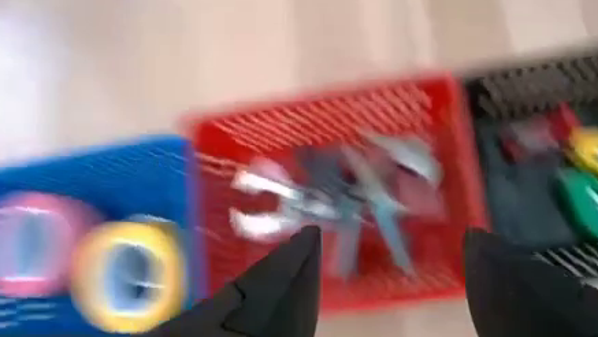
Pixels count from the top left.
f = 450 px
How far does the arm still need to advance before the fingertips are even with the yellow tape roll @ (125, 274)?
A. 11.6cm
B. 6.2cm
A.
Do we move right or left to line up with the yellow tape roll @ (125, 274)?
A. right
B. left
B.
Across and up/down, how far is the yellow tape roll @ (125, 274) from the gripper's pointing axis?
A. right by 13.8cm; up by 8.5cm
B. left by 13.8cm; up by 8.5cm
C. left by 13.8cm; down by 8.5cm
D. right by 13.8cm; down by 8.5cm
C.
